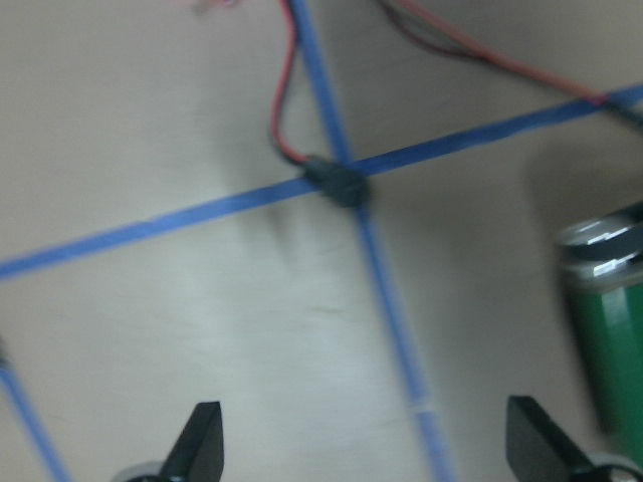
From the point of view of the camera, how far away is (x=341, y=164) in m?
0.27

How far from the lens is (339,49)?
252 millimetres

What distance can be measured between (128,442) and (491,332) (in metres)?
0.24

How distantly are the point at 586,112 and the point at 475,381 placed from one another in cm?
17.2

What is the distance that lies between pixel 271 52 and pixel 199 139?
0.203 ft

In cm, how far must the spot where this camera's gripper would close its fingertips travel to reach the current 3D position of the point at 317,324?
12.7

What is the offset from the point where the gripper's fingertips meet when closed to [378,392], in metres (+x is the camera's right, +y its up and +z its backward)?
(0.022, -0.037, -0.135)

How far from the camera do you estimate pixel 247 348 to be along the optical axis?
11.36 inches

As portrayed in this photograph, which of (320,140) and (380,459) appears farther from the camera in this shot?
(380,459)

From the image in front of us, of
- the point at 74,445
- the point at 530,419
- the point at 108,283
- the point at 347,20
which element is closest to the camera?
the point at 530,419

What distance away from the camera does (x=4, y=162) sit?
0.26m

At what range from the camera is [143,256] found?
0.903 ft

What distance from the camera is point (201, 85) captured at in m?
0.26

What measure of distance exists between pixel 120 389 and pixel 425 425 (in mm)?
196

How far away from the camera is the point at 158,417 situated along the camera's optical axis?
298mm

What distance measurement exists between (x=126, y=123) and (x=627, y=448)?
31.2cm

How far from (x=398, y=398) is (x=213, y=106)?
0.21 meters

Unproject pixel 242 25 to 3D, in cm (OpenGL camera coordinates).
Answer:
(-4.4, 11.6, -24.9)

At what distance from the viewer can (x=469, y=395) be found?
297 millimetres

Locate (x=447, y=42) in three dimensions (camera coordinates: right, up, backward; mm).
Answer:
(67, 109, -252)

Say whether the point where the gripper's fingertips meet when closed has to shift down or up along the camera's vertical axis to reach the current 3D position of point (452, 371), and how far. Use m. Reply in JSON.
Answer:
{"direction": "down", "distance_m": 0.023}

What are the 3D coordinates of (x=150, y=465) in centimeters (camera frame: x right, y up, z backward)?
(-11.4, -14.6, -30.4)

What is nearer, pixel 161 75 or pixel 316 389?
pixel 161 75

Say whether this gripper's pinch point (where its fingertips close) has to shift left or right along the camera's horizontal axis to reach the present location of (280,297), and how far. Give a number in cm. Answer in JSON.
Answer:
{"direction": "left", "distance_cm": 3.9}

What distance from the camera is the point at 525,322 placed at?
286mm

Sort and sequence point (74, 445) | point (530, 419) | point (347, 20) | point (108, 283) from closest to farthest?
point (530, 419)
point (347, 20)
point (108, 283)
point (74, 445)

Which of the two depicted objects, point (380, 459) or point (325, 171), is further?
point (380, 459)
